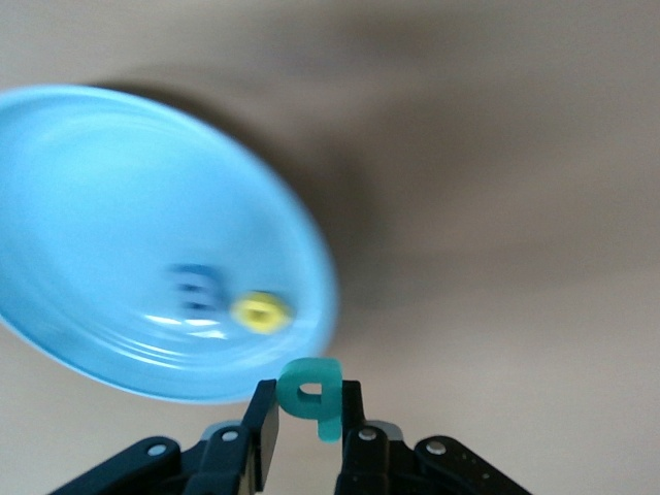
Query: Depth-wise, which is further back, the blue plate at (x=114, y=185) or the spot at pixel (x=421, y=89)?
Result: Looks like the blue plate at (x=114, y=185).
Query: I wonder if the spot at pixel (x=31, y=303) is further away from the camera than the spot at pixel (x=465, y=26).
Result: yes
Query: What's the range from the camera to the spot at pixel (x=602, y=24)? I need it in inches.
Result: It's roughly 5.8 in from the lens.
